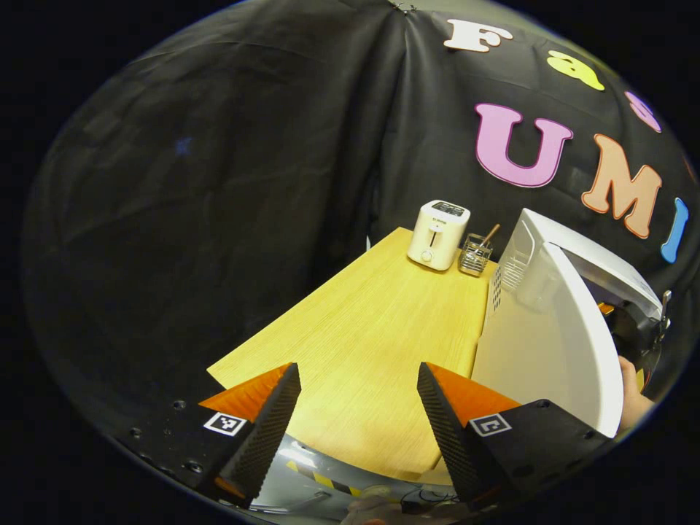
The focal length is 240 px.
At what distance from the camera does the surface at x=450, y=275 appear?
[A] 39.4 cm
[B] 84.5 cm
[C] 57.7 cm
C
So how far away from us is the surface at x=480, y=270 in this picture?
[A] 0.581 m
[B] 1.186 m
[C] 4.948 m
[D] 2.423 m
A
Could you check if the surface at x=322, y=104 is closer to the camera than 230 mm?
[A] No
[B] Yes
A
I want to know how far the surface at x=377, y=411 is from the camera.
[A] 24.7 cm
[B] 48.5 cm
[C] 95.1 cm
A
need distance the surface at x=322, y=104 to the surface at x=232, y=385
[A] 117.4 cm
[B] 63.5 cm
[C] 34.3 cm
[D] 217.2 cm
B
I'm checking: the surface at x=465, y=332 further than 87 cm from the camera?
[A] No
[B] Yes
A
